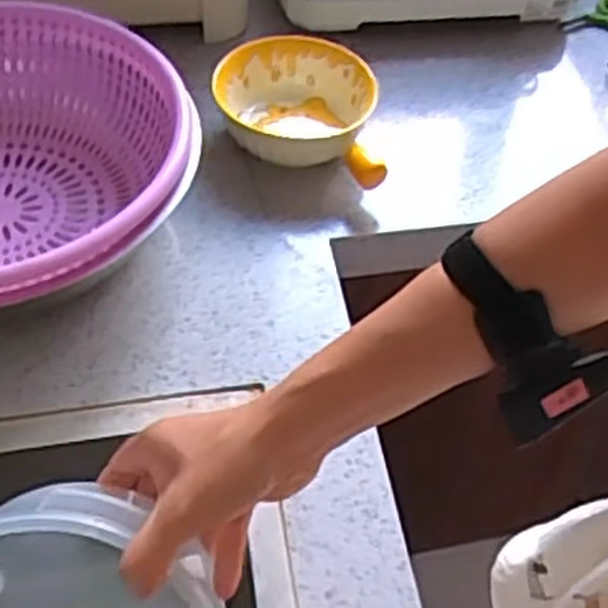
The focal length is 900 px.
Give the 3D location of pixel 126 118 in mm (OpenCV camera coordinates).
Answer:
(-155, -165, 787)

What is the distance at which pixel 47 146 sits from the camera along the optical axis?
2.642 ft

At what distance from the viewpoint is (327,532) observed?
0.61 m

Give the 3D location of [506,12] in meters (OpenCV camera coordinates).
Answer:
(0.221, -0.317, 0.933)

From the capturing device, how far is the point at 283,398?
47.6 cm

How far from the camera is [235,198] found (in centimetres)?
78.4

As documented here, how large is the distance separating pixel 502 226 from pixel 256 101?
0.45 metres

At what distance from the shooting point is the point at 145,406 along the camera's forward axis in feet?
2.17

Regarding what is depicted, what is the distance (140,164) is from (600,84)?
49.3cm

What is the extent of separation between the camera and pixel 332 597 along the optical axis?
1.917 ft

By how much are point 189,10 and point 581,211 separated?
23.67 inches

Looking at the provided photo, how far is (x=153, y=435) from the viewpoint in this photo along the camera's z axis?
515mm

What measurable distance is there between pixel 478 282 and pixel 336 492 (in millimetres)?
224

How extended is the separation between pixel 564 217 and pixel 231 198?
397 millimetres

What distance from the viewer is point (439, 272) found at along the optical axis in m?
0.47

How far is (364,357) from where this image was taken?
47.0cm

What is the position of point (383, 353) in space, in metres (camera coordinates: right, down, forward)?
(0.041, 0.023, 0.469)
